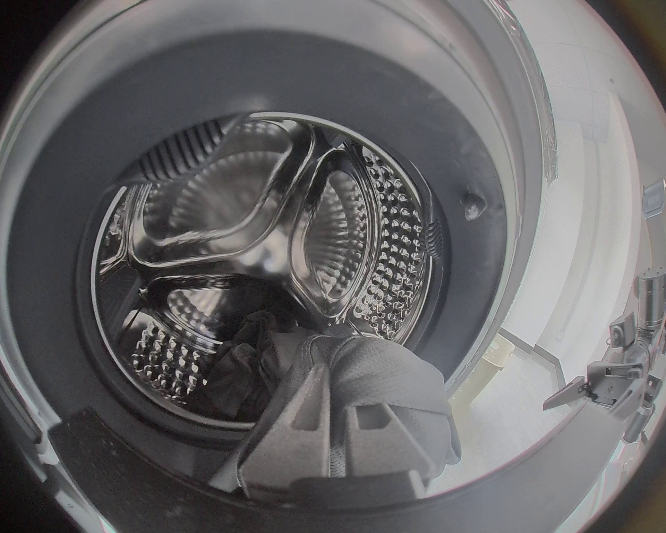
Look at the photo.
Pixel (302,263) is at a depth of three hundred thirty-eight millimetres.
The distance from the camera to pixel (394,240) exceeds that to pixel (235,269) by seventy-one millimetres.
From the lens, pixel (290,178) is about two hundred eighty-four millimetres away.
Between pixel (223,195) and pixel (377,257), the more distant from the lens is pixel (377,257).
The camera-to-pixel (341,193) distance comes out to three hundred sixty-three millimetres.
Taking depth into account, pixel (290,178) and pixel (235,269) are one hundred eighty millimetres apart.
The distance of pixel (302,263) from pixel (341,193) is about one hundred sixty-nine millimetres.
